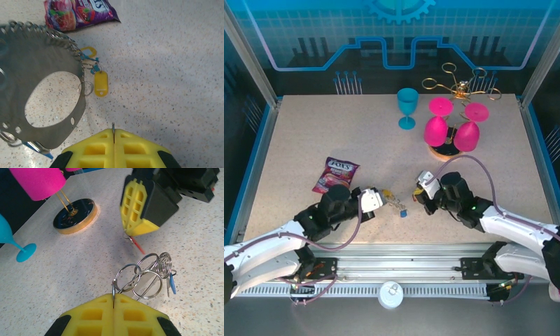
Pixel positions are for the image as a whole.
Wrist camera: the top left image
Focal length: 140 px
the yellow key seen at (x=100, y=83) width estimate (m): 0.02
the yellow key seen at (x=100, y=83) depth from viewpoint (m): 0.23
